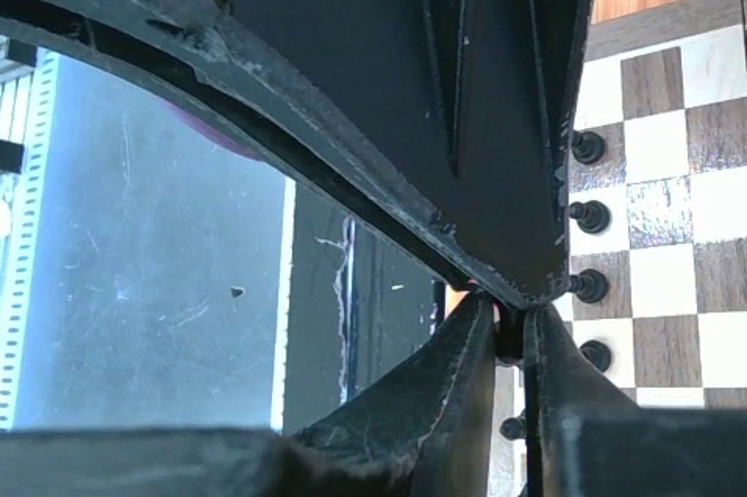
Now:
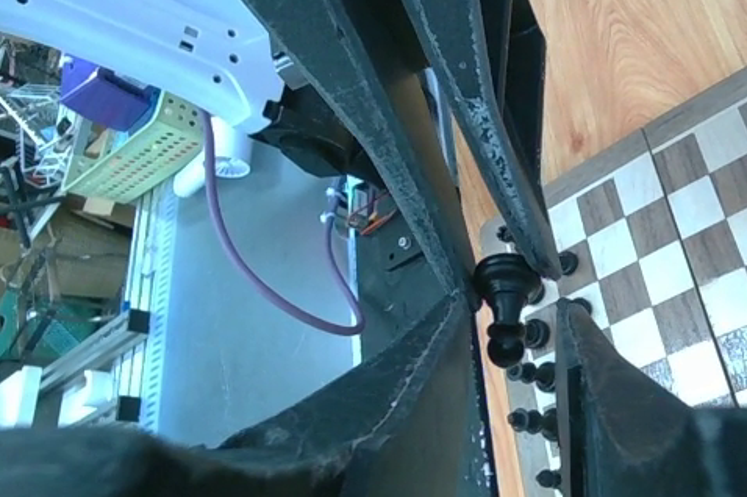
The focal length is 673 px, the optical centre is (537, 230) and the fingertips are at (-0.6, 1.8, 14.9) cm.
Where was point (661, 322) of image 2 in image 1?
[701, 268]
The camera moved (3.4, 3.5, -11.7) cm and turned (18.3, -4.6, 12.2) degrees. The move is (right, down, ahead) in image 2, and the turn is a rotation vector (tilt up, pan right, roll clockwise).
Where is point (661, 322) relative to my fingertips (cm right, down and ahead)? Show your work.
In image 1: (701, 268)
Lens distortion: small
With the camera's turn undone = (701, 268) rotated by (-18.3, 4.6, -12.2) degrees = (801, 451)
Parallax in x = 801 - 661 = 140 px
Pixels from centre = 801 - 537 = 264 px
Depth = (focal length * move right - pixels from centre * move ahead) / parallax = (673 * 3.4 - 264 * (-11.7)) / 140 = (2288.2 - (-3088.8)) / 140 = 5377 / 140 = 38.4 cm
Right of the camera = (x - centre x) * depth / focal length = (661 - 537) * 38.4 / 673 = 7.1 cm
Down from the camera = (y - centre y) * depth / focal length = (322 - 230) * 38.4 / 673 = 5.2 cm
Offset = (right, down, depth) - fingertips = (7.1, 5.2, 38.4) - (-0.6, 1.8, 14.9) = (7.7, 3.4, 23.5) cm
If I closed now, would that point be between the fingertips? no
